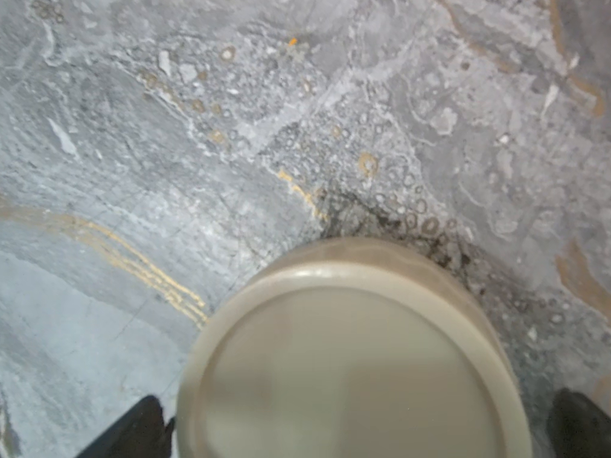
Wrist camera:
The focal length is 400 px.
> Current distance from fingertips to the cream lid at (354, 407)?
Close to 0.6 inches.
